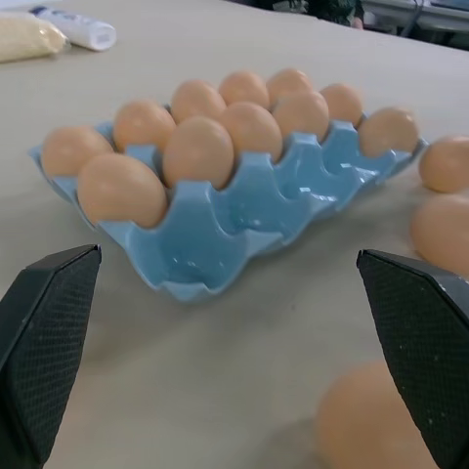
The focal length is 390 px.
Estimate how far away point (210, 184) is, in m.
0.193
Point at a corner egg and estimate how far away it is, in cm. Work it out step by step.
Location: (119, 190)
Opposite edges: (78, 186), (165, 193)
Apparent size = √((165 - 78)² + (193 - 186)²) = 87 px
Real size ≈ 4.1 cm
Distance from the camera = focal length · real size / apparent size = 390 · 4.1 / 87 = 18.4 cm
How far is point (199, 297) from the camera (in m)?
0.147
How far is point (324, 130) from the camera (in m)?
0.254
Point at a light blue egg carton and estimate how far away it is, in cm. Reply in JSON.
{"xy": [213, 230], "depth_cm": 18.3}
